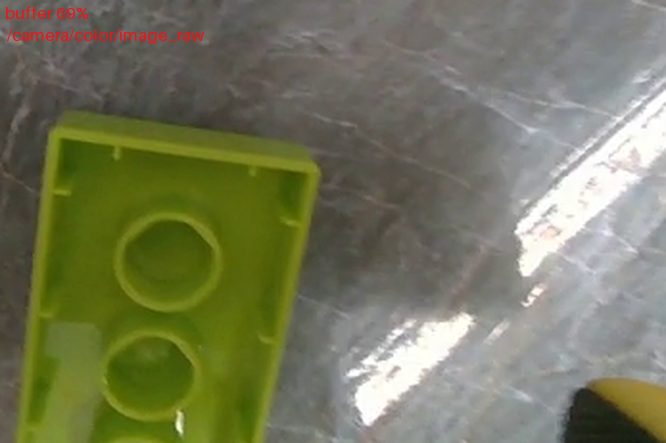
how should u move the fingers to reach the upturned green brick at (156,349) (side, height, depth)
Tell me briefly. 1.3cm left, 0.0cm up and 1.1cm forward to get there.
